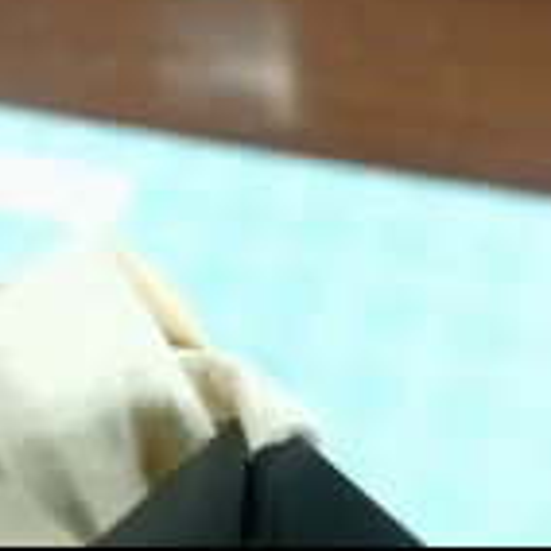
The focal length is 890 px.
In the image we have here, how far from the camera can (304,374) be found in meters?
0.726

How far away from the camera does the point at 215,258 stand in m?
0.806

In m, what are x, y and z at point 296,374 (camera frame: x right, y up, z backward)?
(0.017, -0.081, -0.727)

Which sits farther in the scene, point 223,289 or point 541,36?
point 541,36

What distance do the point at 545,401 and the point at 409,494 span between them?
5.30 inches

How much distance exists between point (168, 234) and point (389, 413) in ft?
0.884

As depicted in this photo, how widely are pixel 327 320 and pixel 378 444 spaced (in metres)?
0.121

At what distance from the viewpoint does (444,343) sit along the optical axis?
2.420 feet

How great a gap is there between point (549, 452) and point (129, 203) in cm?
43.7

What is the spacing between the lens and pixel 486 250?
2.603 feet

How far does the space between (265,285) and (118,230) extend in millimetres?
156

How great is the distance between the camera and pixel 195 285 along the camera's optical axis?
788 mm

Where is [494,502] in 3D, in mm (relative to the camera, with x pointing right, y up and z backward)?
(159, -165, -651)

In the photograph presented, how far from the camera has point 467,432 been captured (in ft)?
2.251

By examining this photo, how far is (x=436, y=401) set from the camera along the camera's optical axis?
705 mm

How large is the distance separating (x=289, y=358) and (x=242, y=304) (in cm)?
6.9

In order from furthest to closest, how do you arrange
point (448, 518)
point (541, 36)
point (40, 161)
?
point (541, 36), point (40, 161), point (448, 518)

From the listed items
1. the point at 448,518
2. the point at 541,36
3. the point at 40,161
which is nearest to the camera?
the point at 448,518

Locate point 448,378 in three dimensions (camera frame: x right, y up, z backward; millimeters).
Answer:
(138, -82, -716)

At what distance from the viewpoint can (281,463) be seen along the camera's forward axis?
168mm

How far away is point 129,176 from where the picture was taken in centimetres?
87.2

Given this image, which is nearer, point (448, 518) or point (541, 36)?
point (448, 518)

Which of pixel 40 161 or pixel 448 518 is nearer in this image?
pixel 448 518
